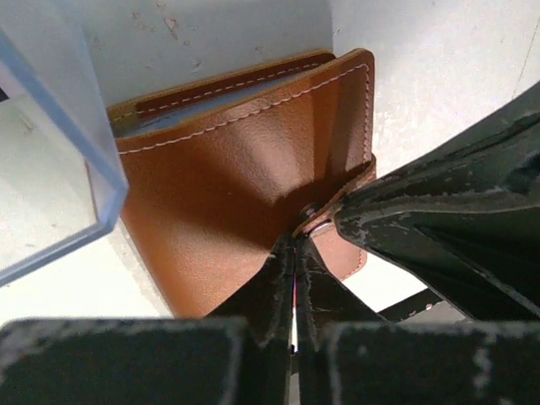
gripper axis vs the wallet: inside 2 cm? no
